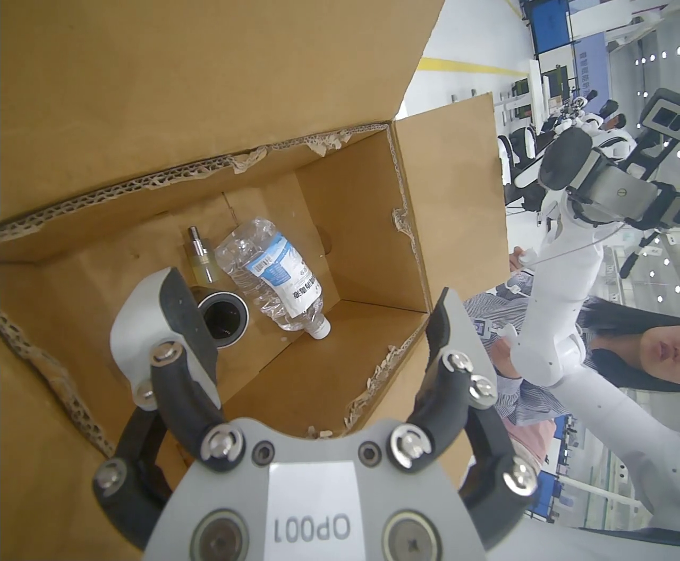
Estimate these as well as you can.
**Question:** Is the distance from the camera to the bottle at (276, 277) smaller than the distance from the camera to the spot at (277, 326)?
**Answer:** Yes

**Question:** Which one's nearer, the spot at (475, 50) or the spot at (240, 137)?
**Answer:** The spot at (240, 137)

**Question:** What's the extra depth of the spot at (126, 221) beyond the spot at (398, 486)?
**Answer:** About 141 millimeters

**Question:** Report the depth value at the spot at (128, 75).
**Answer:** About 80 millimeters

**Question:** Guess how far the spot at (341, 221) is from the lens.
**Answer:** About 343 millimeters

